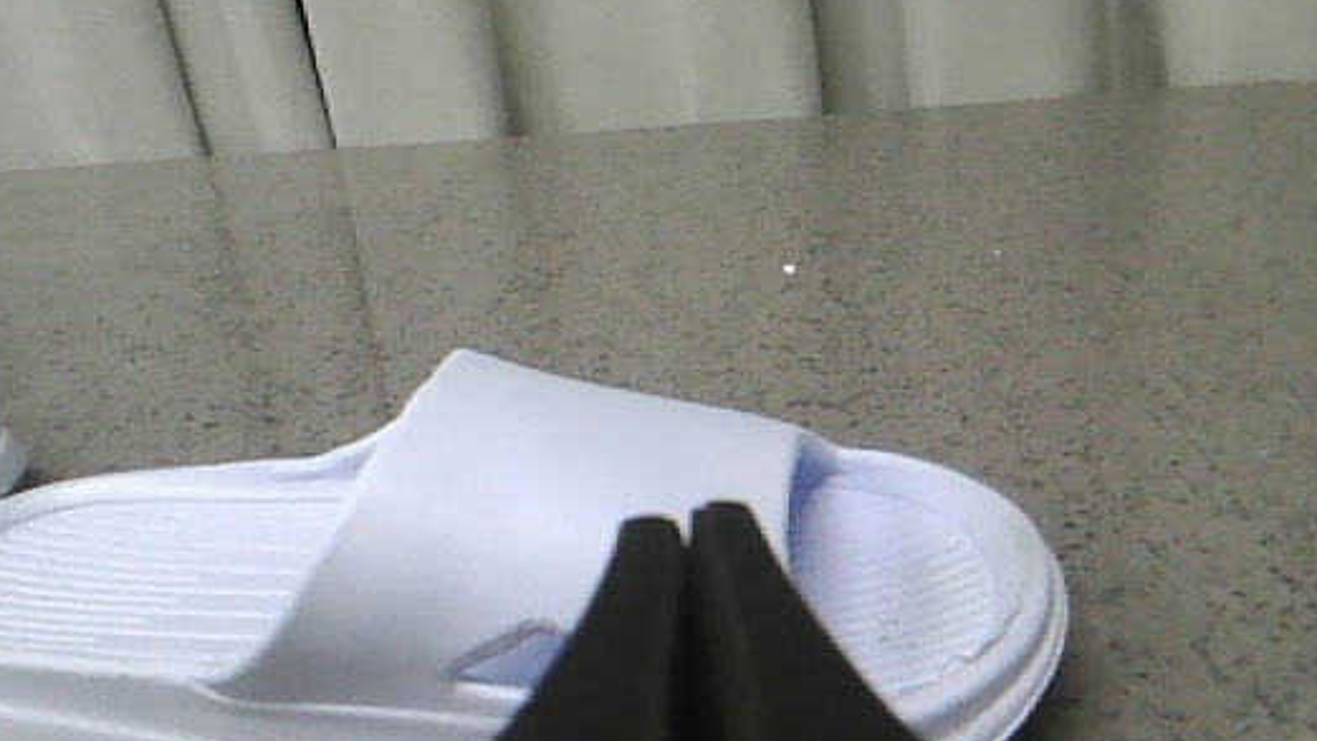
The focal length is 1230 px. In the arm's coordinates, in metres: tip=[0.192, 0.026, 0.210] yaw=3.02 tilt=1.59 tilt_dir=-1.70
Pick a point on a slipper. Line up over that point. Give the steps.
Slipper: at (289, 633)
Going straight down, the gripper lands: below the image
Offset right in the image ≈ -0.074 m
Offset up in the image ≈ 0.078 m
Image right, in the arm's axes = (cos(yaw), sin(yaw)) = (cos(3.02), sin(3.02)) = (-0.993, 0.121)
Image up, in the arm's axes = (-sin(yaw), cos(yaw)) = (-0.121, -0.993)
Move = offset right * image right + offset up * image up = -0.074 * (-0.993, 0.121) + 0.078 * (-0.121, -0.993) = (0.064, -0.086) m
Goal = tip + move = (0.192, 0.026) + (0.064, -0.086) = (0.256, -0.060) m
Length of the move = sqrt(0.064^2 + (-0.086)^2) = 0.107 m
Lined up already (within 0.02 m)? 0.107 >= 0.02, so no
